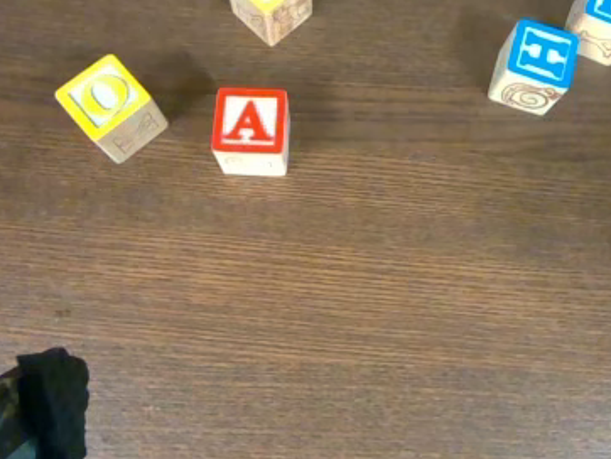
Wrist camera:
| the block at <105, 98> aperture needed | 4.1 centimeters |
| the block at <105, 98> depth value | 23.5 centimeters |
